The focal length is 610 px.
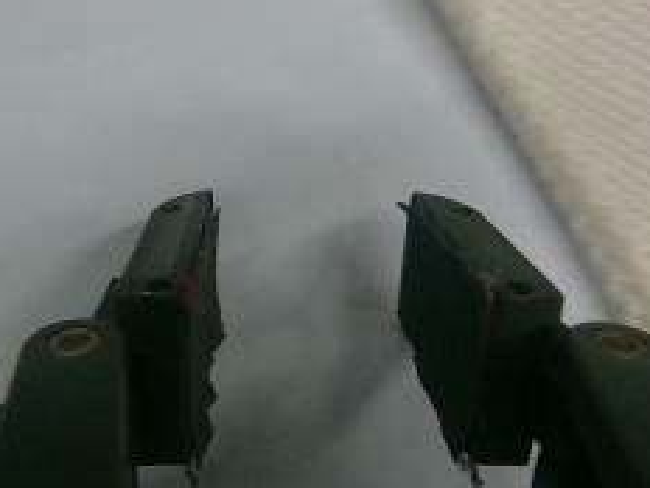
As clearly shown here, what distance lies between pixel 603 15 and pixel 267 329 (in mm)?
103

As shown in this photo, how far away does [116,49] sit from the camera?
127mm

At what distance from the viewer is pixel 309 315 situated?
11.2cm

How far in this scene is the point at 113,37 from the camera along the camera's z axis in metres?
0.128

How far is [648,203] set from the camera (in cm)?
12.7

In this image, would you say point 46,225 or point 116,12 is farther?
point 116,12

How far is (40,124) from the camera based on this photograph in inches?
4.63

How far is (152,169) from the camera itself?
118mm

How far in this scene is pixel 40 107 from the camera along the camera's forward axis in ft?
0.390

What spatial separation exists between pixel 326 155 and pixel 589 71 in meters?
0.061

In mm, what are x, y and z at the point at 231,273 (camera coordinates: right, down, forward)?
(-18, 5, 112)

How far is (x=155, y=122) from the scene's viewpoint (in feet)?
0.399

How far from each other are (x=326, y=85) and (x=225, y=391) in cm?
6.7

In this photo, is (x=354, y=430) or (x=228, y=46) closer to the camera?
(x=354, y=430)

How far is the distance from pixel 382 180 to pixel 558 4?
6.0 cm

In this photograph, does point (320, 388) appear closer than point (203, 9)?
Yes

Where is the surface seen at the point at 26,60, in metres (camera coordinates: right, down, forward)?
(-0.064, -0.039, 0.122)

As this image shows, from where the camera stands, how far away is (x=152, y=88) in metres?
0.125

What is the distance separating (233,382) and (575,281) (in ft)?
0.222

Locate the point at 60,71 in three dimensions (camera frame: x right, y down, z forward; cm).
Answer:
(-5.6, -3.7, 12.3)
